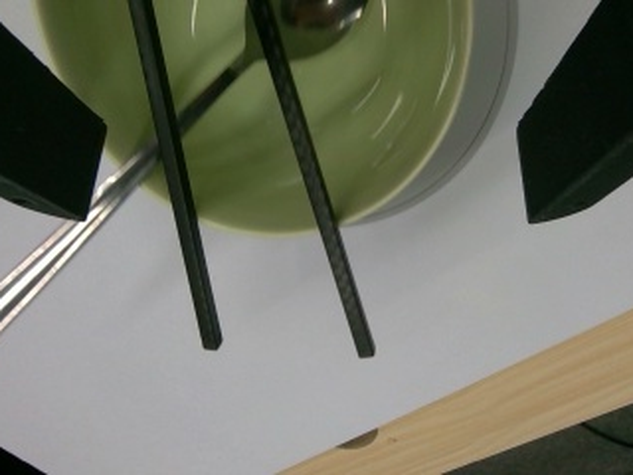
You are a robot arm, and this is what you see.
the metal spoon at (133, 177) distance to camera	0.143 m
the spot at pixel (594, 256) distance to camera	0.204 m
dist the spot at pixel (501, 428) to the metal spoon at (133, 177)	0.292 m
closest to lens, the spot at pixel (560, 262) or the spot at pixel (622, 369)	The spot at pixel (560, 262)
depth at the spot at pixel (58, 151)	0.084 m
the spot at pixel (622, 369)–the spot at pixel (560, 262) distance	0.113 m
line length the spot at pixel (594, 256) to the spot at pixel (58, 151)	0.224 m
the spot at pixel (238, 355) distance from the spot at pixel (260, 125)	0.155 m
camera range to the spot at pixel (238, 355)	0.276 m
